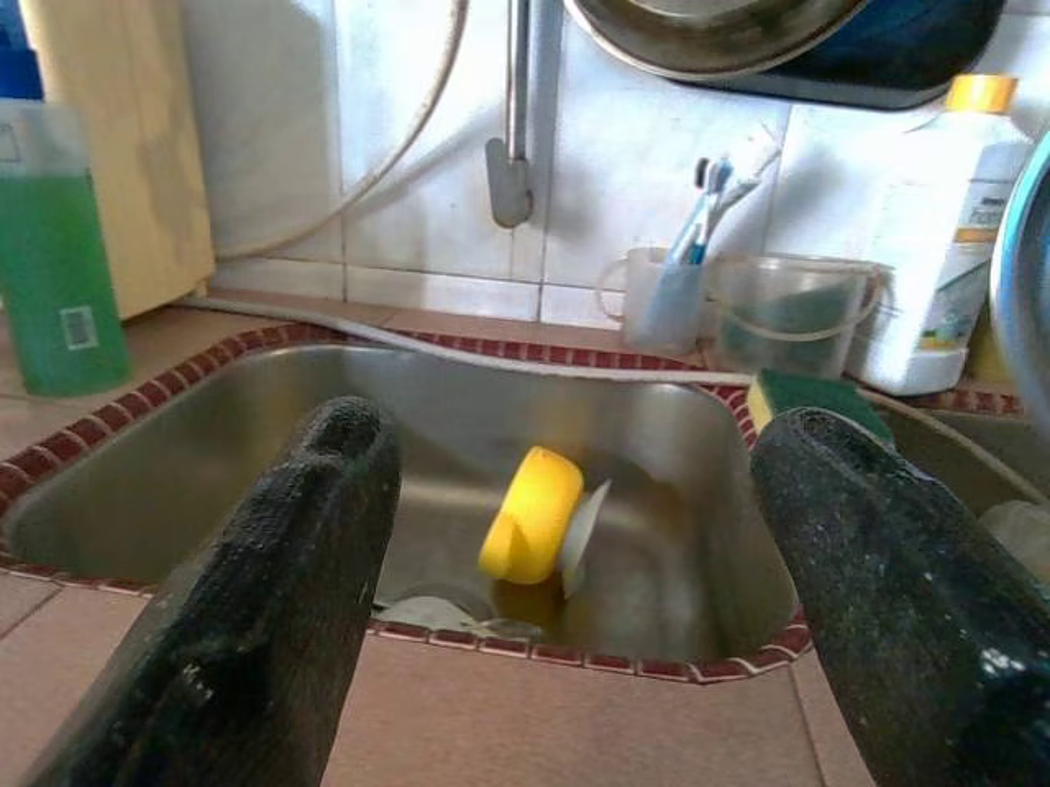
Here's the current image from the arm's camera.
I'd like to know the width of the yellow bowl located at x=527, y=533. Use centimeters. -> Approx. 4.8cm
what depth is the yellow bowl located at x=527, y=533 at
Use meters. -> Approx. 0.463m
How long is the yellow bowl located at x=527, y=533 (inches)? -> Approx. 3.8in
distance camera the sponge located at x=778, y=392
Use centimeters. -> Approx. 42.6cm
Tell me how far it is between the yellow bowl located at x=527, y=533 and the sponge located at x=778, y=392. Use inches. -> Approx. 7.6in
